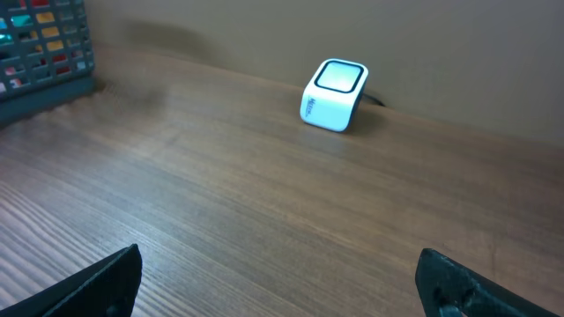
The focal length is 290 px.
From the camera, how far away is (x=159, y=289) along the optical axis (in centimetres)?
25.2

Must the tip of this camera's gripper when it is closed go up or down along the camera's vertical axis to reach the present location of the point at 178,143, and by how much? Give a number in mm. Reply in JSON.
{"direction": "up", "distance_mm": 57}

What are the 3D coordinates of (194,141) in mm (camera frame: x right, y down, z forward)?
(-134, -25, 451)

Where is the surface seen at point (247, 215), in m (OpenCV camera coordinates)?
(-0.037, 0.067, 0.331)

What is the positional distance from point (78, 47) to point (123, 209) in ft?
1.350

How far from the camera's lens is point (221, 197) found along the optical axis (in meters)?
0.352

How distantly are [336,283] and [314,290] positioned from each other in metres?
0.022

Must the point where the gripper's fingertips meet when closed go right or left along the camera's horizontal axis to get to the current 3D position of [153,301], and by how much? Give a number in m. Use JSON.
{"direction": "left", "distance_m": 0.108}

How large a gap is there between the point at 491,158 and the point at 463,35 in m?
0.211

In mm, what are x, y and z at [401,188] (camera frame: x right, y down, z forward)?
(166, 43, 387)

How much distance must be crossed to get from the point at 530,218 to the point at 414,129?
0.223m

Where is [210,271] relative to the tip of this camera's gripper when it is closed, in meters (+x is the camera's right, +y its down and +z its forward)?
(-0.065, 0.073, 0.175)

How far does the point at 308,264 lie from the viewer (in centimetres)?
28.2

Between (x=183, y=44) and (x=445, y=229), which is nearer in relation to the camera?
(x=445, y=229)

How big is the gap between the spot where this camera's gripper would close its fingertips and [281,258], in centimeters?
20.2

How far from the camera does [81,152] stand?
0.411 meters

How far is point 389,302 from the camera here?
25.5 cm

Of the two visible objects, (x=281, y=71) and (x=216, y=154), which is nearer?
(x=216, y=154)

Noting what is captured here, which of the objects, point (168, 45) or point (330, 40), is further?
point (168, 45)

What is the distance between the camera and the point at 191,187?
0.364 meters

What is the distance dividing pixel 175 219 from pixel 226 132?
19.7 centimetres

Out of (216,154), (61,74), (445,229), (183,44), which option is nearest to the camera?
(445,229)

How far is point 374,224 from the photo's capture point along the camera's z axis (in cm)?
33.0

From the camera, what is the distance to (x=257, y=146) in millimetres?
449

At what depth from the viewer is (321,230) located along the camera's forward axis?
12.55 inches

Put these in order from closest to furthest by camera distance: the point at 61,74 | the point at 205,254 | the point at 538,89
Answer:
the point at 205,254, the point at 538,89, the point at 61,74

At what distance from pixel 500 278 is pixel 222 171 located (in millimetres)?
335
